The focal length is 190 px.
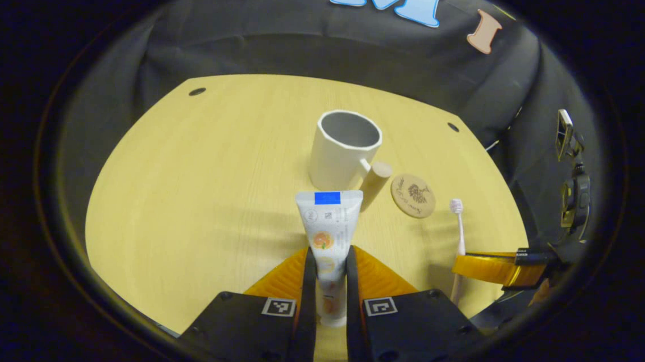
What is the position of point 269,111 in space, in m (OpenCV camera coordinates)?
(-0.117, -0.172, 0.360)

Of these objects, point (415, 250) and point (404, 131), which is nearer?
point (415, 250)

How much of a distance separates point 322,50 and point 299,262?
0.616m

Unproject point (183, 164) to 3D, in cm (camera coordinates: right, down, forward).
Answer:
(-23.8, -2.9, 24.4)

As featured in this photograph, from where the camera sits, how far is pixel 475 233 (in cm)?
25.8

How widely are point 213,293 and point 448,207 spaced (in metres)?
0.408

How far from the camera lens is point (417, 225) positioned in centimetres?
25.3

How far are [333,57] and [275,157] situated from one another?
448 millimetres

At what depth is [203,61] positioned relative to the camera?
0.410 metres

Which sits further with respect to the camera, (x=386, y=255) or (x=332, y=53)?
(x=332, y=53)

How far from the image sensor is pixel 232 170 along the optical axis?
257mm

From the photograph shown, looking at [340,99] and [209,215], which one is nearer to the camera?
[209,215]

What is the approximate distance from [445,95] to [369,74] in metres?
0.325

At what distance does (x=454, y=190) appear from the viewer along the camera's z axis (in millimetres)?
315

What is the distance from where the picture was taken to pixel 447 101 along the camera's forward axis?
1.761 ft

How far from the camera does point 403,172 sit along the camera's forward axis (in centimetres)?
31.4

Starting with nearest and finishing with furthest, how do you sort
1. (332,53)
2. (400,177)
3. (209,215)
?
(209,215) < (400,177) < (332,53)

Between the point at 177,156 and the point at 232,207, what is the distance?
0.560 feet

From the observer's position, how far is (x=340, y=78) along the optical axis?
1.707 ft

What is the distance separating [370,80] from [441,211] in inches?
20.55

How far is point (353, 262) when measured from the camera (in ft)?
0.355

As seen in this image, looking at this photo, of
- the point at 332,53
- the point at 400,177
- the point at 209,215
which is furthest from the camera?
the point at 332,53

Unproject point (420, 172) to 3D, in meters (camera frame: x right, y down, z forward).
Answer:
(0.193, -0.018, 0.322)
